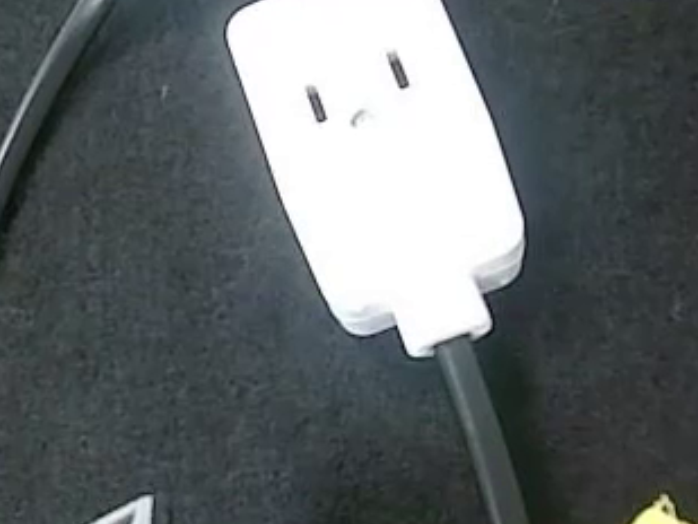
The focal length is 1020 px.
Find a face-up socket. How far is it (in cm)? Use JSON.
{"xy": [378, 136], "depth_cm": 14.3}
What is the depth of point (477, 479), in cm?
14.5
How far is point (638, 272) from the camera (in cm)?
14.7
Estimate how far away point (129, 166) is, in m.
0.173
